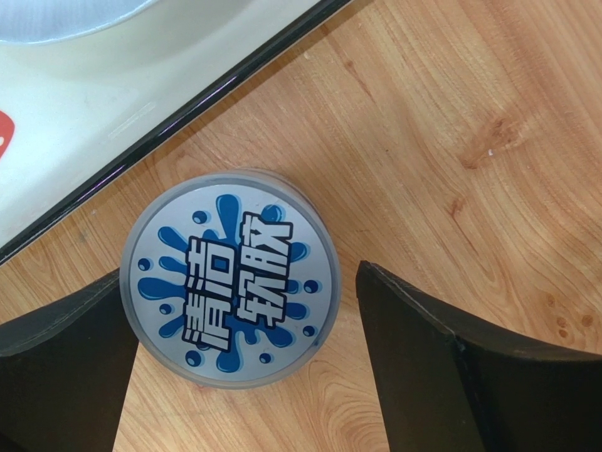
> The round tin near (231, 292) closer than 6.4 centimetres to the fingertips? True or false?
True.
